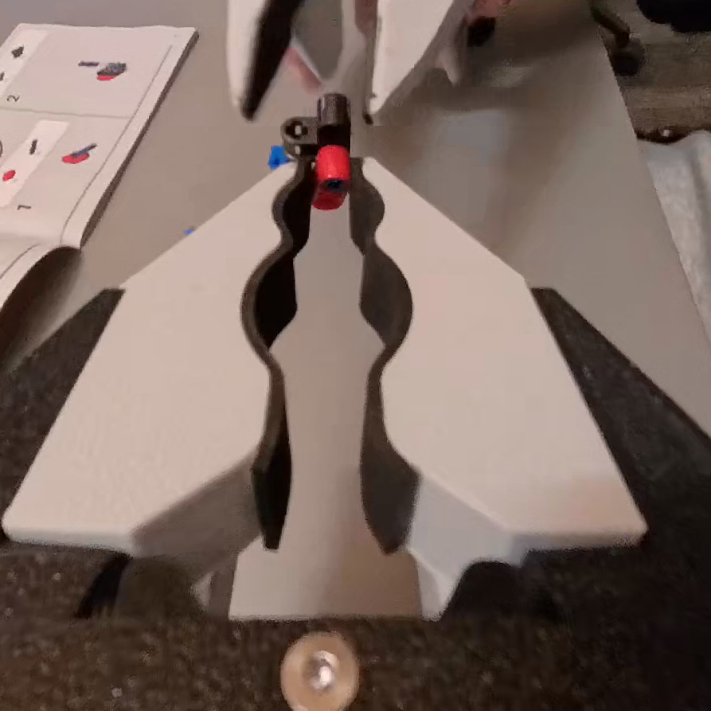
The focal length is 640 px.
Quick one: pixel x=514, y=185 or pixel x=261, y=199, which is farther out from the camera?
pixel x=514, y=185
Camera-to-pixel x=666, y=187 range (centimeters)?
30.9 centimeters
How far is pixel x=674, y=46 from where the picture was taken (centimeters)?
132.0 centimeters
